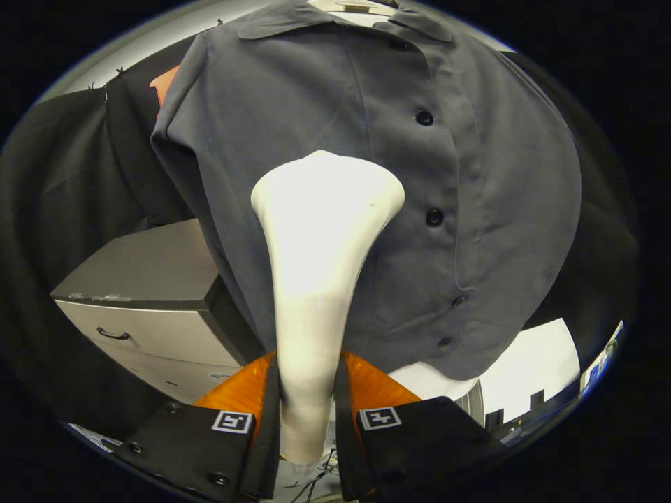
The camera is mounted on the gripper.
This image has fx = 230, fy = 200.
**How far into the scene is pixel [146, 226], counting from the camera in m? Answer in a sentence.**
The camera depth at pixel [146, 226] is 0.787m.

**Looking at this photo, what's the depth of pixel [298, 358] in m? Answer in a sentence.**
Pixel [298, 358] lies at roughly 0.101m from the camera.

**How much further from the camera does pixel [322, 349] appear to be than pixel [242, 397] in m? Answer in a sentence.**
Subtracting the depth of pixel [242, 397] from that of pixel [322, 349] gives 0.031m.

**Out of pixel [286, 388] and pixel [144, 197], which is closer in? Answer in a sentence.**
From the camera's viewpoint, the closer of pixel [286, 388] and pixel [144, 197] is pixel [286, 388].

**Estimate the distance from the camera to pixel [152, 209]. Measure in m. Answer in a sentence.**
The depth of pixel [152, 209] is 0.773m.

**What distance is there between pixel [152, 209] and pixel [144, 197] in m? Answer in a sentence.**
The distance of pixel [152, 209] from pixel [144, 197] is about 0.087m.

